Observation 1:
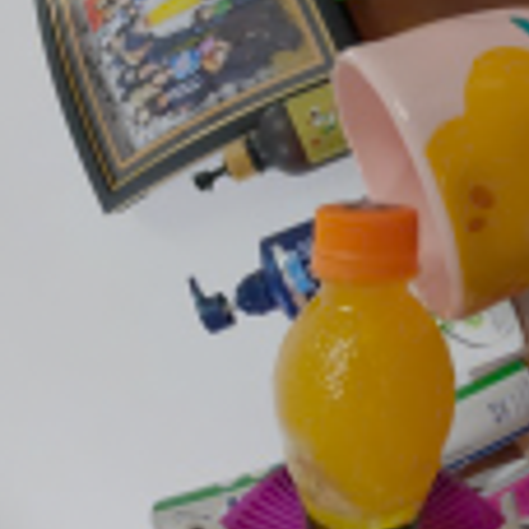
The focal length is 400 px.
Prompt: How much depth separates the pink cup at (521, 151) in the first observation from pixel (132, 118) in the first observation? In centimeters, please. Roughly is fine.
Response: Roughly 39 centimetres farther from the camera.

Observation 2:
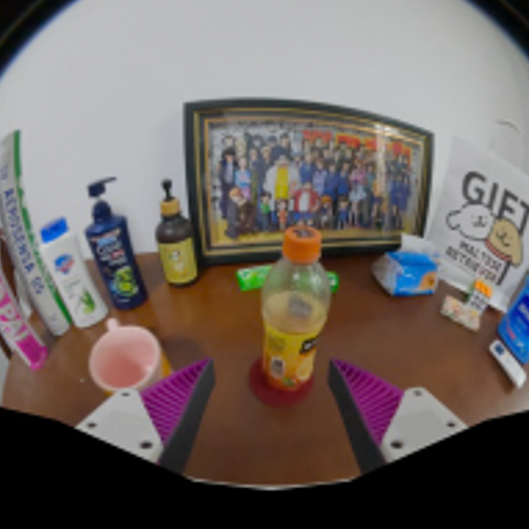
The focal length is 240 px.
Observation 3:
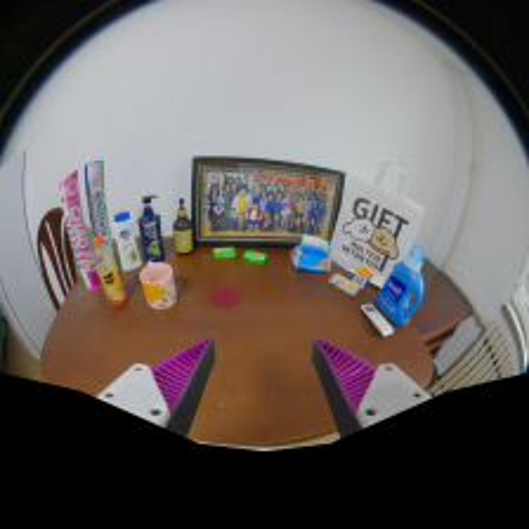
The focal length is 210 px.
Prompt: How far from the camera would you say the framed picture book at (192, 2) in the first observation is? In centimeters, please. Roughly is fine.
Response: I'd estimate 40 centimetres.

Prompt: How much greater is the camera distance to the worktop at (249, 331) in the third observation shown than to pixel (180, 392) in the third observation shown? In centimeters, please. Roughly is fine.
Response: It's 41 centimetres farther away.

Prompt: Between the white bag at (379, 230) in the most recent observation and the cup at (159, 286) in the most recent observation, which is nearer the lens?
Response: The cup is the nearer one.

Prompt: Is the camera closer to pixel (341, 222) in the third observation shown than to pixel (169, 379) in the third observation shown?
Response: no

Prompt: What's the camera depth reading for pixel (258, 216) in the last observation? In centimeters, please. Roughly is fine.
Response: 81 centimetres or so.

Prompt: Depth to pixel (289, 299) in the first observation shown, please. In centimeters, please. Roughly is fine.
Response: Close to 32 centimetres.

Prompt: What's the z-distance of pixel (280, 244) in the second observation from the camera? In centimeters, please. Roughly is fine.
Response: Its depth is about 54 centimetres.

